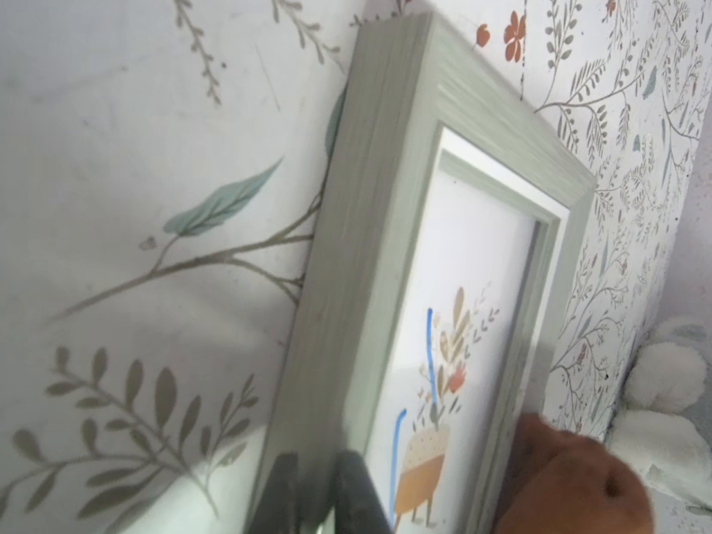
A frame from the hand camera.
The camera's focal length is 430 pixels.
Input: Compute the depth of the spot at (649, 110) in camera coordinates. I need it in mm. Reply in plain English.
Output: The depth is 323 mm.
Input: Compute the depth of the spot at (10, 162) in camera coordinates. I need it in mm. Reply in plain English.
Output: The depth is 59 mm.
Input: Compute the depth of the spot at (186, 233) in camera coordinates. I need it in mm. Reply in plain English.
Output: The depth is 79 mm.
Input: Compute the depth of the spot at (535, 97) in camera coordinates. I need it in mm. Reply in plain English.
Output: The depth is 181 mm.
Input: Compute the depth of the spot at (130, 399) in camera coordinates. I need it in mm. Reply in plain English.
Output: The depth is 80 mm.
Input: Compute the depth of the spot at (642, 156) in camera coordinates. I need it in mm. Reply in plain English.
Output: The depth is 333 mm.
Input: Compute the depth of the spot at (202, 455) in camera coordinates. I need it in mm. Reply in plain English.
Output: I'd say 93 mm.
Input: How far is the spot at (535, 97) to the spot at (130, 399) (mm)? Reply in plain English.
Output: It's about 178 mm.
